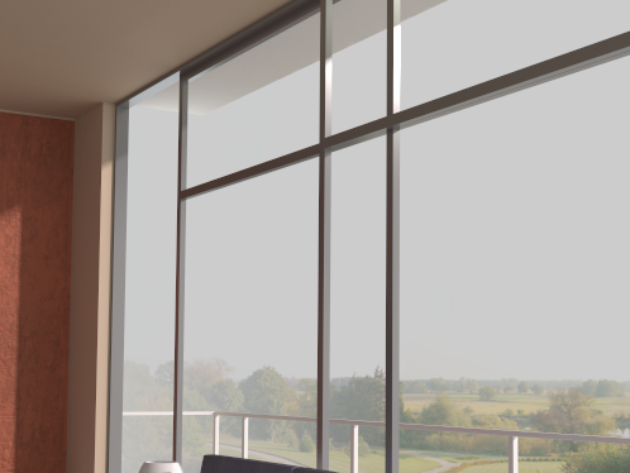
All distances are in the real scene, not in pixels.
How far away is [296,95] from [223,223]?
3.25 metres

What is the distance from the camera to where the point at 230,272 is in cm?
2470

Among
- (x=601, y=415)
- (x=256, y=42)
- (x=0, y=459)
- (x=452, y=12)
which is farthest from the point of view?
(x=452, y=12)

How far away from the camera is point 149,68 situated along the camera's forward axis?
6769 millimetres

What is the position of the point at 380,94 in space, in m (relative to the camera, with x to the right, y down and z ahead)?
(1.42, -3.09, 24.70)

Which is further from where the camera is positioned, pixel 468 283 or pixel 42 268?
pixel 468 283

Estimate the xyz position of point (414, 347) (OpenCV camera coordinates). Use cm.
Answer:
(212, 236, 2387)

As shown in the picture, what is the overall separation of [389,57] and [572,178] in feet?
64.4

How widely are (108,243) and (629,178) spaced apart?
18.1m

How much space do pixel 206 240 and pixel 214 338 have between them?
85.4 inches

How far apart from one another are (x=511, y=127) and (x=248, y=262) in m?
6.37

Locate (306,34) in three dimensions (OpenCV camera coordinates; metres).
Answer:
(-0.05, -1.08, 6.10)

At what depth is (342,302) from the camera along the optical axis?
24231mm

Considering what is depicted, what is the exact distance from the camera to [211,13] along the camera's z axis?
227 inches

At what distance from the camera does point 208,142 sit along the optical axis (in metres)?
25.2

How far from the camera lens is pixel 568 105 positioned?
24.1m

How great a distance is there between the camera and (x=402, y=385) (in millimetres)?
23811

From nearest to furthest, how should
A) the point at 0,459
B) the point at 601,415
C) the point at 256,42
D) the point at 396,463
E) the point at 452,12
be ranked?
the point at 396,463, the point at 256,42, the point at 0,459, the point at 601,415, the point at 452,12

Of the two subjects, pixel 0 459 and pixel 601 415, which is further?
pixel 601 415

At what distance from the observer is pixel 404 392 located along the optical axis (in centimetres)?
2379

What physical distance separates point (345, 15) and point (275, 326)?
1888 centimetres

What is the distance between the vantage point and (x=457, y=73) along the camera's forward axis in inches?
965
